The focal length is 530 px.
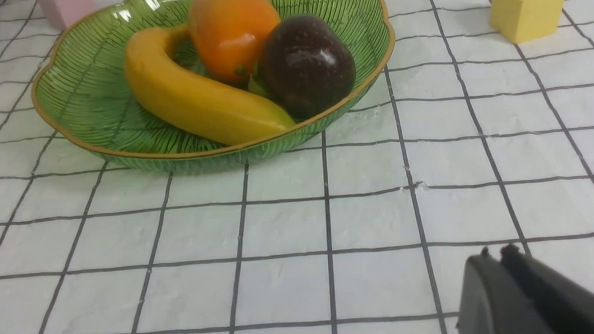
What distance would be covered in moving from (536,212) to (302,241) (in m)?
0.121

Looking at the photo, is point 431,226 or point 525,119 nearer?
point 431,226

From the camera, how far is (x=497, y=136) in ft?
1.062

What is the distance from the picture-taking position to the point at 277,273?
0.269m

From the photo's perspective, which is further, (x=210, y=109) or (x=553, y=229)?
(x=210, y=109)

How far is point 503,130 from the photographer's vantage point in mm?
327

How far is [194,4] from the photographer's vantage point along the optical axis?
38.8 cm

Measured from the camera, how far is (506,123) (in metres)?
0.331

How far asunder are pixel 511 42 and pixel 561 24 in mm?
45

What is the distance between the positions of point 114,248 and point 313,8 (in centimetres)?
25.9

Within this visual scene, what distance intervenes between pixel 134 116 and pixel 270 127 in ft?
0.389

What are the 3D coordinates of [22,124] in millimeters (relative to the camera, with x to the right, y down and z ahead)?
(-204, -32, 395)

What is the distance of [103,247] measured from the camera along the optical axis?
29.6 cm

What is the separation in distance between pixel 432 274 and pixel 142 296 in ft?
0.472

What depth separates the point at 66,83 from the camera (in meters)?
0.367

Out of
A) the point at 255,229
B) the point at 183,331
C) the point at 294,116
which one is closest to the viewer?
the point at 183,331

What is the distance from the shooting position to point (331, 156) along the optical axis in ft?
1.074

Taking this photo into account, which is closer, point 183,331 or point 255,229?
point 183,331

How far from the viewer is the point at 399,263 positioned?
0.869 feet

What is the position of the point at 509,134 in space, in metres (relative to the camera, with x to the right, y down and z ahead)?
(0.127, -0.019, 0.323)

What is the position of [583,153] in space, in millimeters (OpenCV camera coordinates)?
(161, -7, 304)

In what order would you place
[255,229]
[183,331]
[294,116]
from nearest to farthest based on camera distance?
[183,331]
[255,229]
[294,116]

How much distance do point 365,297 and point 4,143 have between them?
0.283 meters
